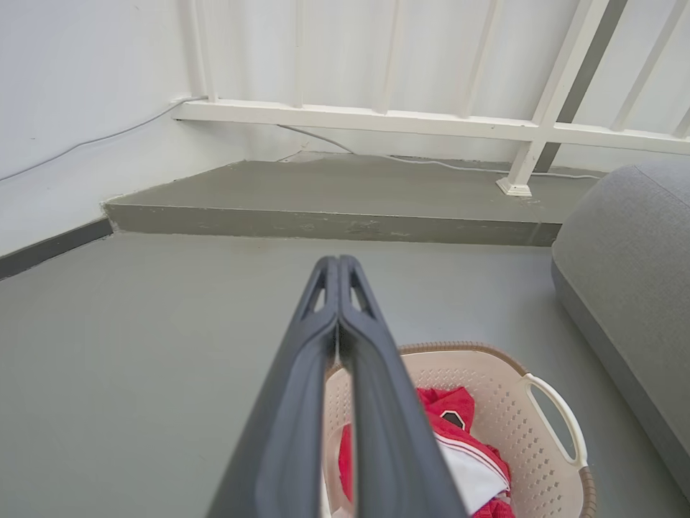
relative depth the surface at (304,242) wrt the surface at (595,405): 227 mm
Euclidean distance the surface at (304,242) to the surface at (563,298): 532 mm
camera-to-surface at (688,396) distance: 428 mm
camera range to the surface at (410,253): 812 mm
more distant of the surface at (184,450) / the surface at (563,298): The surface at (563,298)
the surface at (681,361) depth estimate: 438 mm
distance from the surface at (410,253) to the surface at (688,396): 501 mm
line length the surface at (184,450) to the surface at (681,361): 640 mm
